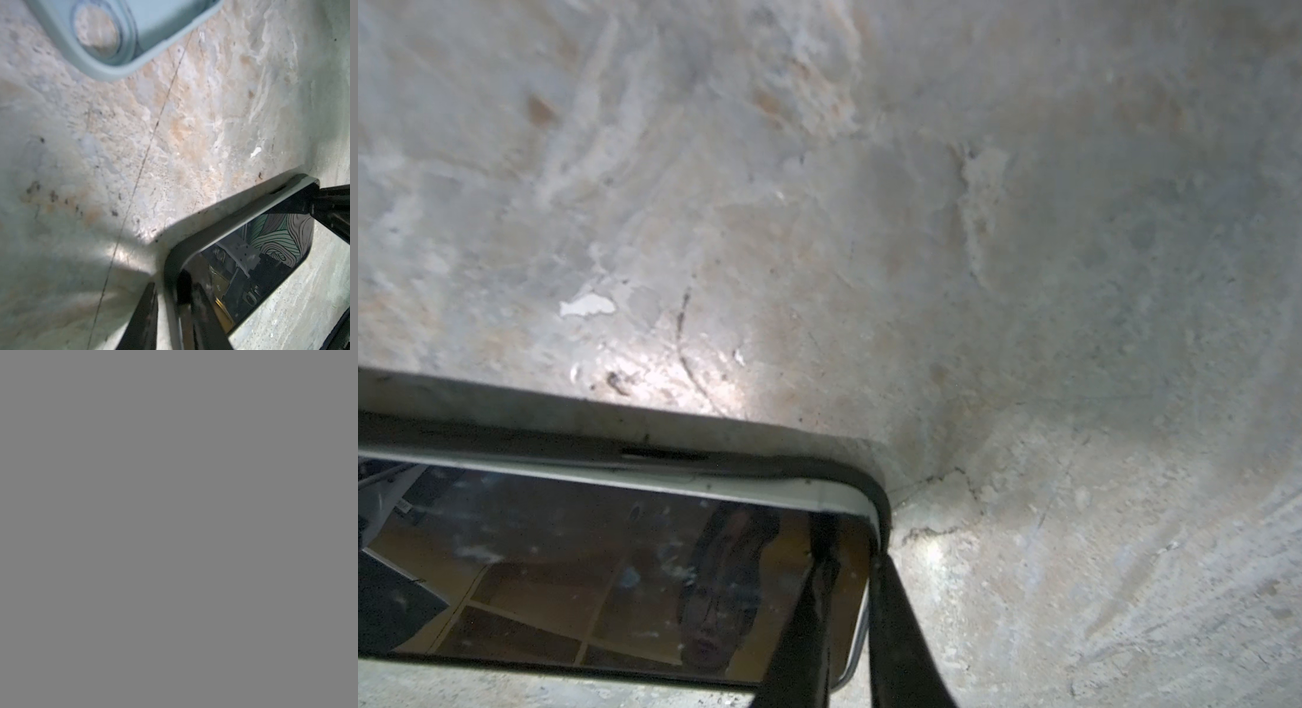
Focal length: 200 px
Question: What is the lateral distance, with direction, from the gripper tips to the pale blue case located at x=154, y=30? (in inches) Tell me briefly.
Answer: About 0.2 inches left.

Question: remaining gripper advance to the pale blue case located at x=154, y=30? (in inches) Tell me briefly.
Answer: Something like 1.1 inches.

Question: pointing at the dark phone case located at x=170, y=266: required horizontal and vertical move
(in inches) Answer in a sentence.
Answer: Slide 0.0 inches left and 0.4 inches up.

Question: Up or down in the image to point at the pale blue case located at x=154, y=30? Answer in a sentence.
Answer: Shift up.

